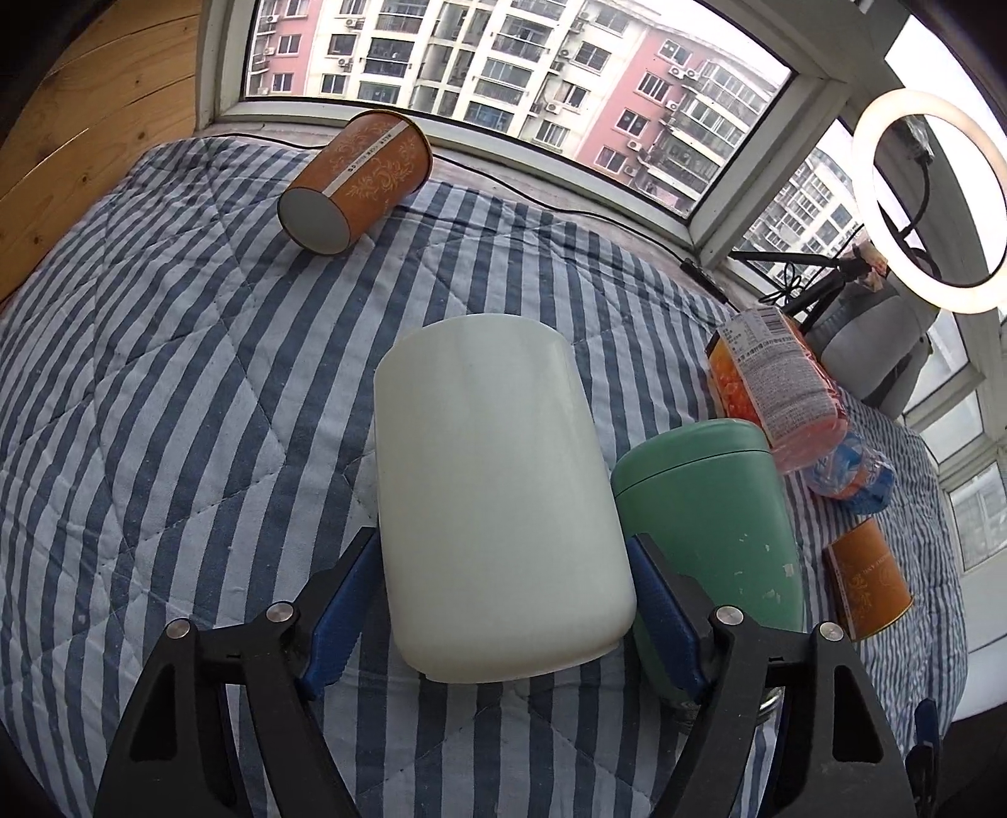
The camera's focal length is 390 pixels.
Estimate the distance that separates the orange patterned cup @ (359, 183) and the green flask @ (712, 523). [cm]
About 20.8 centimetres.
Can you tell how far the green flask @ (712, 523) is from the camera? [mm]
About 115 millimetres.
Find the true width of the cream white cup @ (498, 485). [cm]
About 6.1 centimetres.
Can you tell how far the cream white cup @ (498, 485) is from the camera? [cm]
About 8.4 centimetres.
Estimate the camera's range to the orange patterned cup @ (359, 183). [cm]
About 15.0 centimetres.
